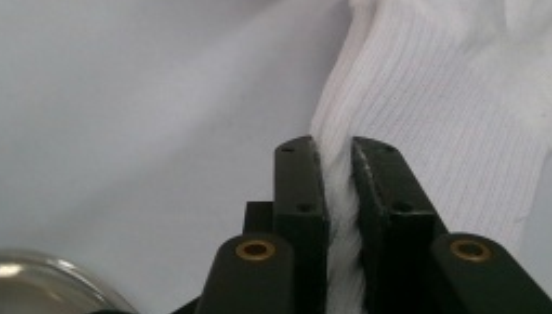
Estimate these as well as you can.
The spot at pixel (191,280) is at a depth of 12.4cm.
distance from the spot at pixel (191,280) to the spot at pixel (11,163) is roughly 5.6cm
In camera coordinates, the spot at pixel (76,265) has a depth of 11.9cm.
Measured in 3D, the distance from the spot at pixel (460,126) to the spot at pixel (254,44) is 7.0cm.
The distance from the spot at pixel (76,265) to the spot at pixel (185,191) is 3.3cm.
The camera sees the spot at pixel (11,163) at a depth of 12.4cm.
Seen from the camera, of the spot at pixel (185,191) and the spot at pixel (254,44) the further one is the spot at pixel (254,44).
